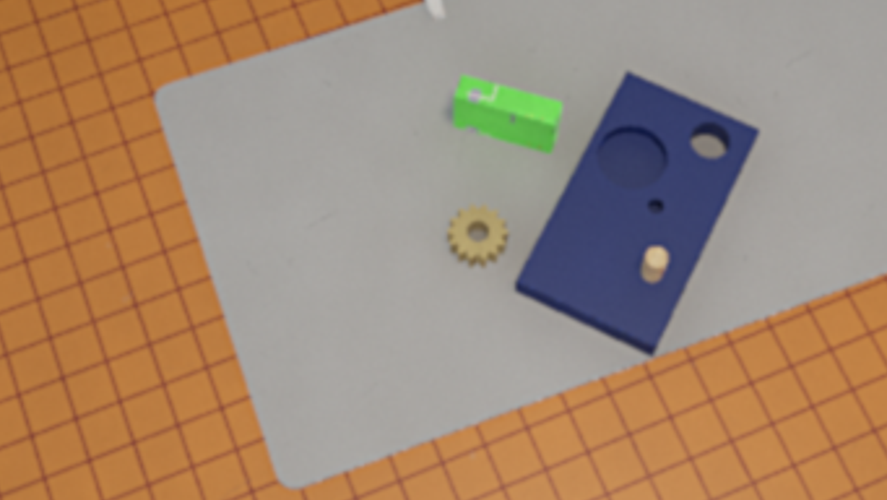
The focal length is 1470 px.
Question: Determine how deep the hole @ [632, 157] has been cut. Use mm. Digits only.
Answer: 9

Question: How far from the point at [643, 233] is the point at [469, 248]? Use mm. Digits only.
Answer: 98

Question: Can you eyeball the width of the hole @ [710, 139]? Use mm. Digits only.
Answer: 23

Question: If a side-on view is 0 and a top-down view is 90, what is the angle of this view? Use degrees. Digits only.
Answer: 68

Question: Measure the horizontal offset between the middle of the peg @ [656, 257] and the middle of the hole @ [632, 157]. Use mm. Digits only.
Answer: 71

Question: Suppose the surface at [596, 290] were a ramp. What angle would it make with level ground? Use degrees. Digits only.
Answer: 0

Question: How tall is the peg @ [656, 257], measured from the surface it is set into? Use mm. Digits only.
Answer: 22

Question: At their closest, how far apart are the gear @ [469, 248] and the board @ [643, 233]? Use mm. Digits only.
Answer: 15

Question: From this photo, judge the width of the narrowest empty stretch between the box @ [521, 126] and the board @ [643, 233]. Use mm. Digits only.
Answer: 18

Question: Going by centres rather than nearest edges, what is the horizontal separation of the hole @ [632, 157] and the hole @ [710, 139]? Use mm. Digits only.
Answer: 47

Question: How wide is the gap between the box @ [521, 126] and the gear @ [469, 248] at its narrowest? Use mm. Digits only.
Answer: 47

